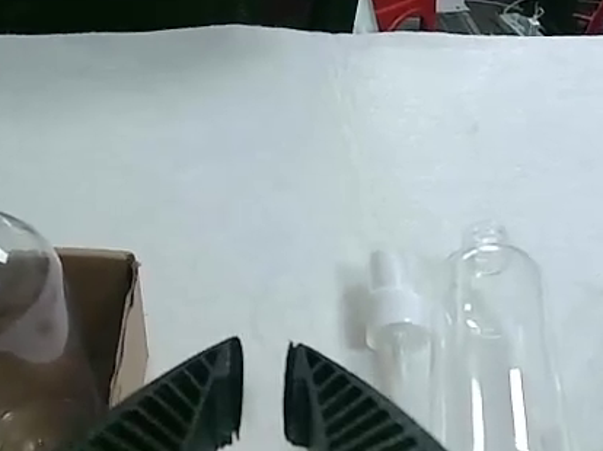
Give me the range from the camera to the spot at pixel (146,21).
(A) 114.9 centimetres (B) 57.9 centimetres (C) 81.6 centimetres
B
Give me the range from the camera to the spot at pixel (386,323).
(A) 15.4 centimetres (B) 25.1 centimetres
B
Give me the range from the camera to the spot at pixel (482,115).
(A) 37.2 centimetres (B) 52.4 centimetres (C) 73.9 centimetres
A
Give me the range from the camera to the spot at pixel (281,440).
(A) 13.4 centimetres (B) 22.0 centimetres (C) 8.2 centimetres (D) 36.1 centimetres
B
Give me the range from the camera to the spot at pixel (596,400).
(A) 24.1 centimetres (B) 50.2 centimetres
A
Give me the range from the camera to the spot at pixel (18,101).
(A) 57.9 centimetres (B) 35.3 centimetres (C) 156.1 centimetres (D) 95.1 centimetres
B
